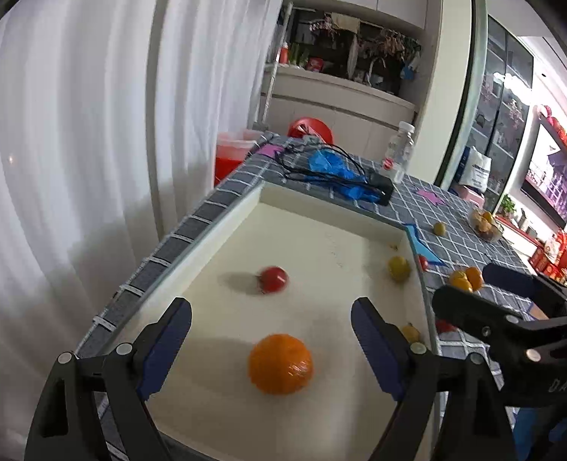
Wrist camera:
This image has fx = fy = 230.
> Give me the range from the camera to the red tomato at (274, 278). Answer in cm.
That's 18.8 centimetres.
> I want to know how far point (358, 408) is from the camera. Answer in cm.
Close to 11.9 centimetres.
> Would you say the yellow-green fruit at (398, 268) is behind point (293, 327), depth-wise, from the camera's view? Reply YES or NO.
YES
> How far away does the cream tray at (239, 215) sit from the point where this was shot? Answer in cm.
Its depth is about 25.6 centimetres.
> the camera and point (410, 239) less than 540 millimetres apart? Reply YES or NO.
YES
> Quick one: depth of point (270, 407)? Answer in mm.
Point (270, 407) sits about 114 millimetres away.
